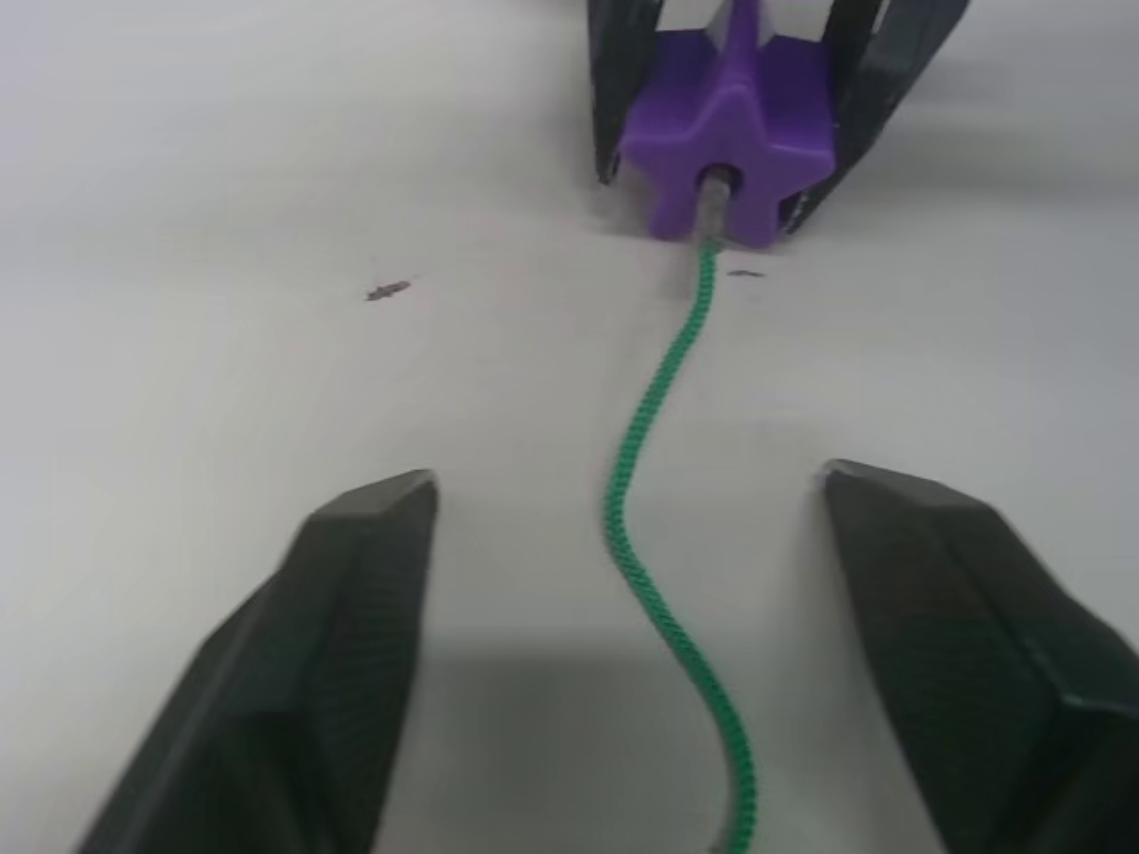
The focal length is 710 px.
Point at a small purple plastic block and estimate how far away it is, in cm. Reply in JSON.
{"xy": [744, 105], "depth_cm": 10.1}
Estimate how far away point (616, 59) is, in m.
0.109
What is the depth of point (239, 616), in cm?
6.5
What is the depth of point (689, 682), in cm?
9.4
